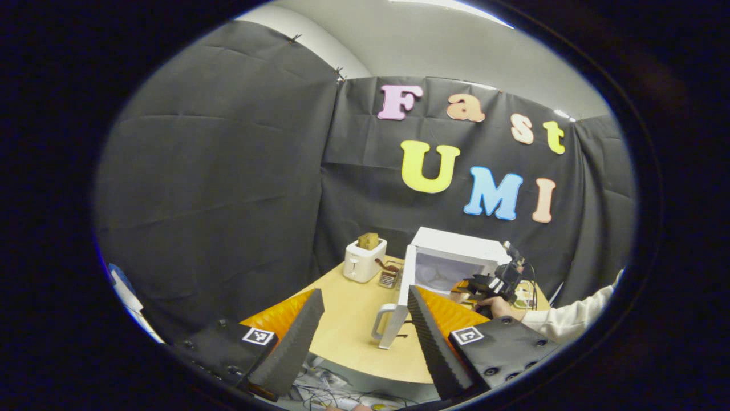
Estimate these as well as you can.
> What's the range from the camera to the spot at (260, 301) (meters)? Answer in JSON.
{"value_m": 0.817}
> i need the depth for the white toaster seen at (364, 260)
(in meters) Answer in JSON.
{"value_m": 0.740}
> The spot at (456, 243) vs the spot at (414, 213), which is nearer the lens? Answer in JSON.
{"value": "spot at (456, 243)"}
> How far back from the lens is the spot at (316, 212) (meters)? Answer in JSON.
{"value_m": 1.173}
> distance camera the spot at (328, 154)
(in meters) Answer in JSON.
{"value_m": 1.165}
